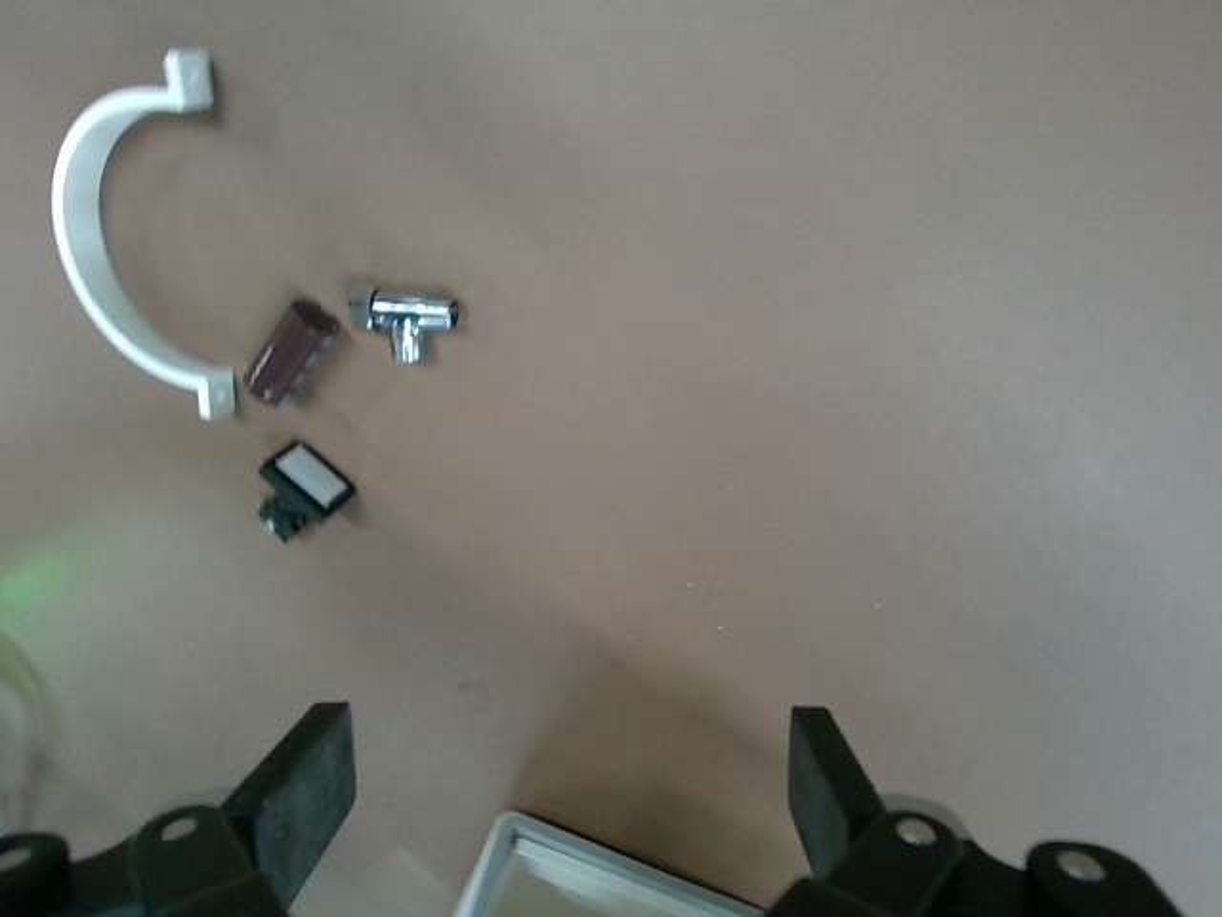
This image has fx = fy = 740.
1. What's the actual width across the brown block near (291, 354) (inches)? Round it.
Approx. 1 inch
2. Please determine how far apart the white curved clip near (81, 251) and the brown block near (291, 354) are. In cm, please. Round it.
Approx. 14 centimeters
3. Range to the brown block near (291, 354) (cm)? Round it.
Approx. 42 centimeters
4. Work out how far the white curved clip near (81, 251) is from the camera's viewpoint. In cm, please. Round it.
Approx. 43 centimeters
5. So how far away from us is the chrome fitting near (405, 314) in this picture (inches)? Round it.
Approx. 16 inches
